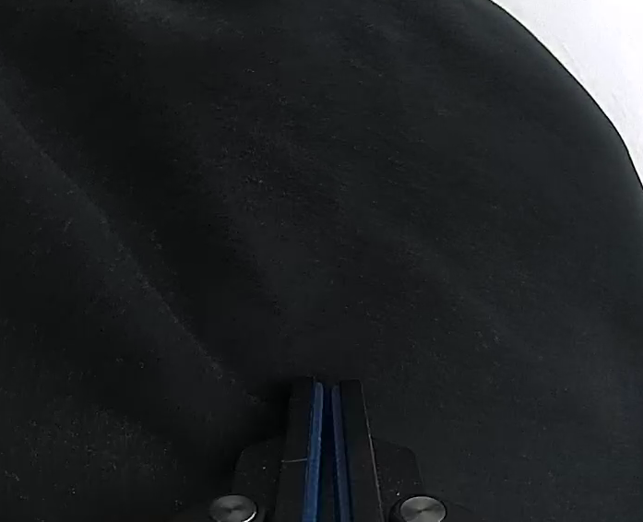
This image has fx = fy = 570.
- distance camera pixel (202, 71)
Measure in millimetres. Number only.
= 144
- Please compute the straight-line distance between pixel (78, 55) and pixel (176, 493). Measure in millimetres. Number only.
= 107
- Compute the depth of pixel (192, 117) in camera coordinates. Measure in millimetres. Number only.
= 139
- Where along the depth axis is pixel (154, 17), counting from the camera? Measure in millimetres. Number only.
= 140
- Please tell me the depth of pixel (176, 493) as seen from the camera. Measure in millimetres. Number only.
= 114
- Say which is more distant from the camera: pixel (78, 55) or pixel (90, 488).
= pixel (78, 55)
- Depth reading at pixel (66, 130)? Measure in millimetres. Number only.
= 126
